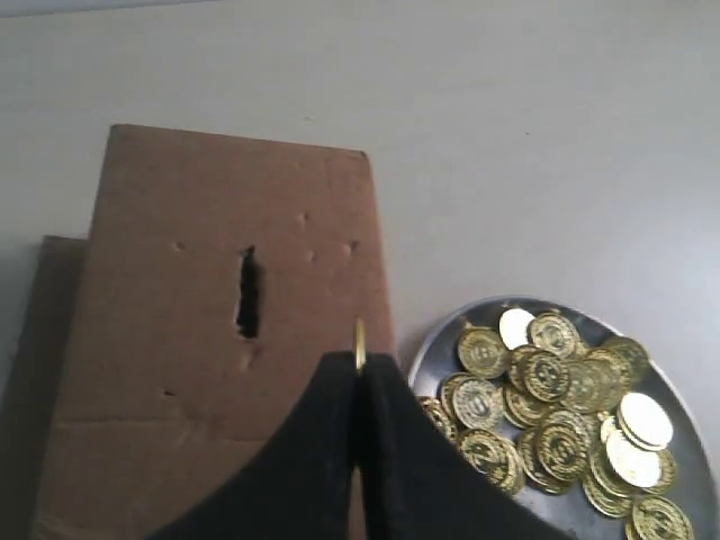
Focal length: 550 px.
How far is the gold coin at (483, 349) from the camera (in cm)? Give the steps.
Actual span ≈ 3.4 cm
Edge pixels: (483, 327), (483, 378)
Apparent span = 378 - 327 = 51 px
Distance from the camera = focal length · actual span / apparent span = 550 · 3.4 / 51 = 36.7 cm
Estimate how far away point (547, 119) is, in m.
0.537
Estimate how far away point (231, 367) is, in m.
0.227
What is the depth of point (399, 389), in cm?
9.8
